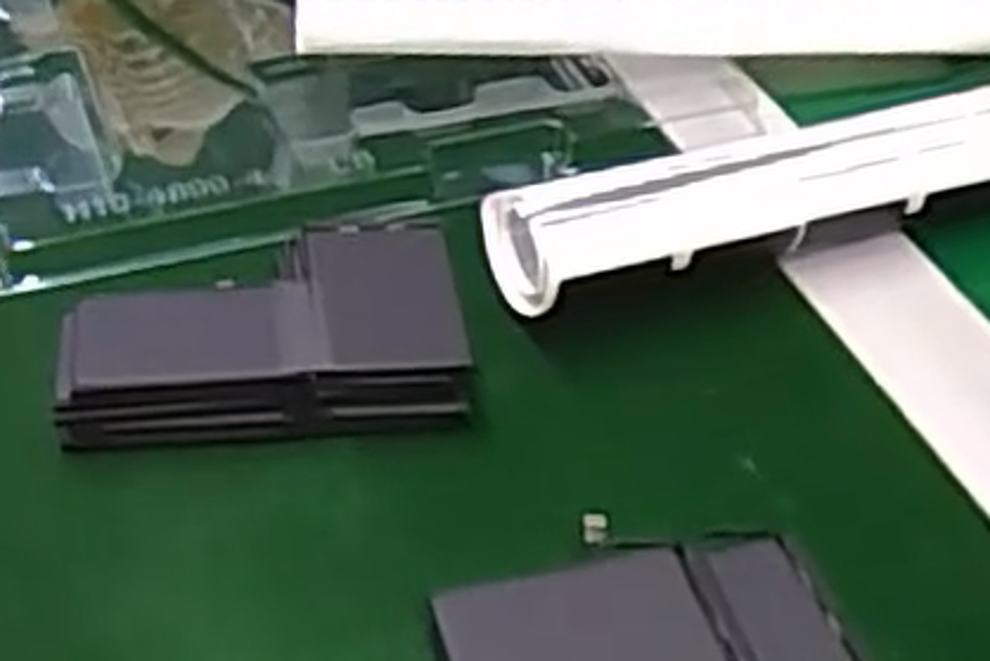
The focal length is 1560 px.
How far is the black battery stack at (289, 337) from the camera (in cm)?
39.0
